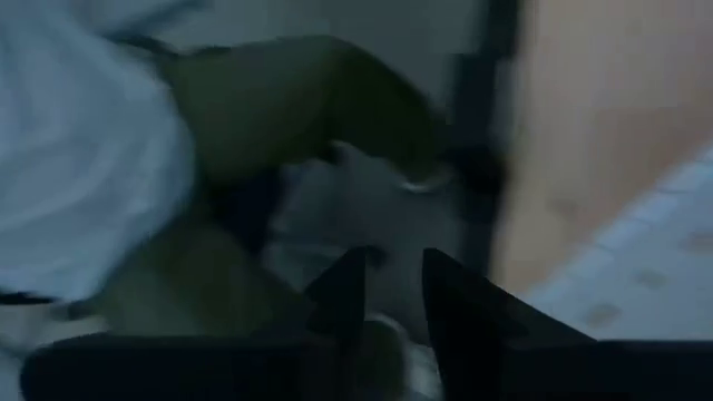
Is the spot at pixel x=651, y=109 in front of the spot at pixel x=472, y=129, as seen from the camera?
No.

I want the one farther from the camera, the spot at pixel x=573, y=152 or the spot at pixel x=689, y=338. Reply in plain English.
Farther: the spot at pixel x=573, y=152

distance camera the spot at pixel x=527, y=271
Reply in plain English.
Looks like 16.9 cm.

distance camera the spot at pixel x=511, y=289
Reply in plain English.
It's 17.0 cm away.

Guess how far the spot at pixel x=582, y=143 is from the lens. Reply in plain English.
The camera is 17.1 cm from the spot at pixel x=582, y=143.

